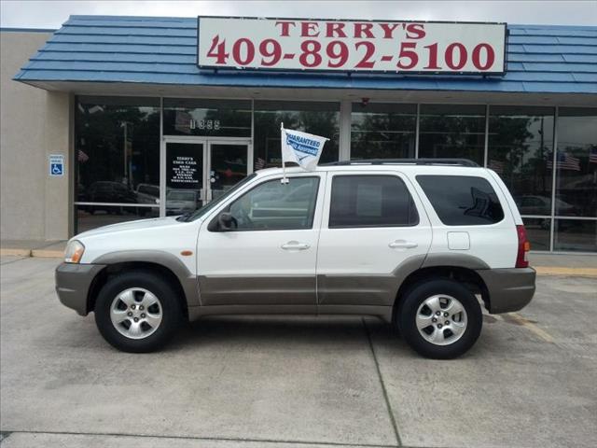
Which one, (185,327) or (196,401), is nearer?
(196,401)

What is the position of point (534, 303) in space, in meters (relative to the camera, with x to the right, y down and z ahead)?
(3.36, 1.13, 8.05)

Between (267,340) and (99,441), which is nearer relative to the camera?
(99,441)

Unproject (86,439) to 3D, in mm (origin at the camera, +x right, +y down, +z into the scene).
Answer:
(-1414, 1433, 3777)

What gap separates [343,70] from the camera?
444 inches

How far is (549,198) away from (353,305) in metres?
9.15

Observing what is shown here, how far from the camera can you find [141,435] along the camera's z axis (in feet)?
12.6

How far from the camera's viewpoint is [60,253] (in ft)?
37.3

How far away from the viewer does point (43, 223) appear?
13328 millimetres

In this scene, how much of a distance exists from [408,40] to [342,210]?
22.9 feet

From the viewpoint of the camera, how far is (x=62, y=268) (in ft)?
18.0

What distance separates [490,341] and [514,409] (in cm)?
184

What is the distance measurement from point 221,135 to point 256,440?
999 centimetres

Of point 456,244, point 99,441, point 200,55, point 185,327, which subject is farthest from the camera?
point 200,55

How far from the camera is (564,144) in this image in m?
12.8

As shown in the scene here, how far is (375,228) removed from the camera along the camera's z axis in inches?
214

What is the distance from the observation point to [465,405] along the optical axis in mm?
4383

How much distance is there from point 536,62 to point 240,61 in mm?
6078

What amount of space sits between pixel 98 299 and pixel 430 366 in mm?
3200

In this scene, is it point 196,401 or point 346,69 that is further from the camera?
point 346,69

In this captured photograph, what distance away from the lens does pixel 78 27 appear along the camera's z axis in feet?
40.7

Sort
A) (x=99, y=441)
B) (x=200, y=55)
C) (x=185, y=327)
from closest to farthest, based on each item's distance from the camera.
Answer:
(x=99, y=441), (x=185, y=327), (x=200, y=55)

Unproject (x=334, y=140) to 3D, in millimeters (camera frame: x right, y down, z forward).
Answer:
(826, -1921, 13039)
